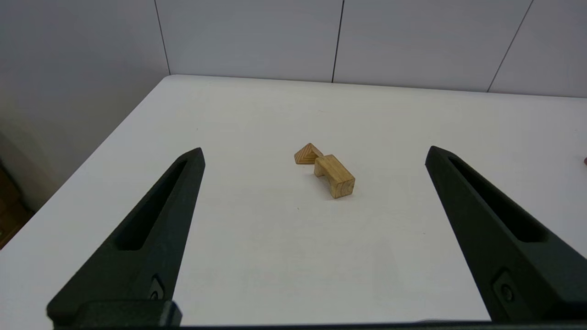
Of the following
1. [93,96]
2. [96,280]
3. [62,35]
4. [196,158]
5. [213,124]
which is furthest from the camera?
[93,96]

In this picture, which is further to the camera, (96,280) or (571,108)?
(571,108)

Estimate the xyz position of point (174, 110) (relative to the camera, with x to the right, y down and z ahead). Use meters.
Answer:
(-0.239, -0.115, 0.575)

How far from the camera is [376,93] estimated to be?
2.261 feet

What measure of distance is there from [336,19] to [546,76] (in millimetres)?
542

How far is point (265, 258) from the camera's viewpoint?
1.087ft

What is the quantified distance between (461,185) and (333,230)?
0.908 ft

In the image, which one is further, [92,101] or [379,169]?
[92,101]

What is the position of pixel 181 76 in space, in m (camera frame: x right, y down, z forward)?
(-0.275, -0.219, 0.699)

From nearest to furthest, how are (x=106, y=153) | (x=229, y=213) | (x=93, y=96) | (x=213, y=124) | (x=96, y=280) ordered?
(x=96, y=280)
(x=229, y=213)
(x=106, y=153)
(x=213, y=124)
(x=93, y=96)

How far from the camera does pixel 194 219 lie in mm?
364

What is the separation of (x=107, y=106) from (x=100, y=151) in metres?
0.40

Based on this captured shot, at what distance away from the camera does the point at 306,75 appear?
2.355 ft

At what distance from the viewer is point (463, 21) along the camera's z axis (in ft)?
2.10

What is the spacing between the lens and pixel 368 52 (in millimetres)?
682

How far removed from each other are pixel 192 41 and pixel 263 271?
56.9 centimetres

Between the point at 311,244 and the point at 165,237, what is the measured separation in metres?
0.28

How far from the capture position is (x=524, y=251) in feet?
0.24

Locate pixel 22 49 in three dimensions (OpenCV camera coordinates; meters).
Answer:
(-0.639, -0.278, 0.683)

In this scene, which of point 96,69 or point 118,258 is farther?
point 96,69

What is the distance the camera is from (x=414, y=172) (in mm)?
471

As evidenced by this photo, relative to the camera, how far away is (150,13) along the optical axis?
63.2cm

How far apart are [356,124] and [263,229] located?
12.10 inches
